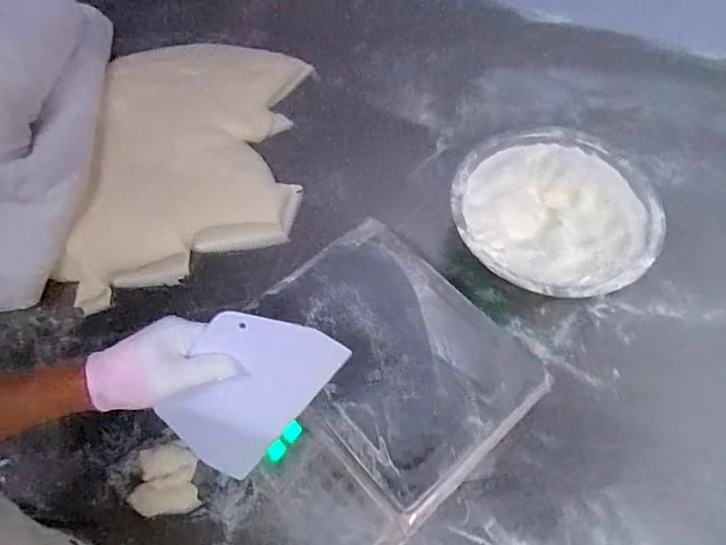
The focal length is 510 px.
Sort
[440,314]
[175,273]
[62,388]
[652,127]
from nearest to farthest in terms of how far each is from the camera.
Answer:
[62,388] → [440,314] → [175,273] → [652,127]

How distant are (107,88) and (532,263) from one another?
825mm

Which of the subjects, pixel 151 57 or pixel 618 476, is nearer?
pixel 618 476

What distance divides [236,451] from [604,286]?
0.497 meters

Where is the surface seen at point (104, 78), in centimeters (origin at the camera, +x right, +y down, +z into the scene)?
(-48.2, -36.2, 95.2)

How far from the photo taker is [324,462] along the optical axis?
0.572 m

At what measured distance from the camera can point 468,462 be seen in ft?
1.828

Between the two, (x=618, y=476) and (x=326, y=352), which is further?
(x=618, y=476)

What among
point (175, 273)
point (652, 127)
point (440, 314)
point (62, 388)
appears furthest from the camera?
point (652, 127)

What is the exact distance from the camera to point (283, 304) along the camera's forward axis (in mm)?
637

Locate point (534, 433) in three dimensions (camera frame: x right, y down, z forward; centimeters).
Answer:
(21.8, 20.4, 64.5)

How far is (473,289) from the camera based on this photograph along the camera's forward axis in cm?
75.0

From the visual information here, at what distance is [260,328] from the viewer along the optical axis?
47.1cm

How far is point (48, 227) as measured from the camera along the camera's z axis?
0.794m

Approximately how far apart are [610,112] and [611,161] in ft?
0.690

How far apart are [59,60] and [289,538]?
886 mm

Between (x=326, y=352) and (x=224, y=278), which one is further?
(x=224, y=278)

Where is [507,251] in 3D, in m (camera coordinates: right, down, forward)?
(0.201, -0.029, 0.709)

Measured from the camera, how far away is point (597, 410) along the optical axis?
2.186 feet

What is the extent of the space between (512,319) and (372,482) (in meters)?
0.315

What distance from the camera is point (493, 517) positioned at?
0.608 meters

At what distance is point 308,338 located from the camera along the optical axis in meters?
0.477

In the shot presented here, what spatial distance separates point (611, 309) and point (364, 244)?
0.368 meters
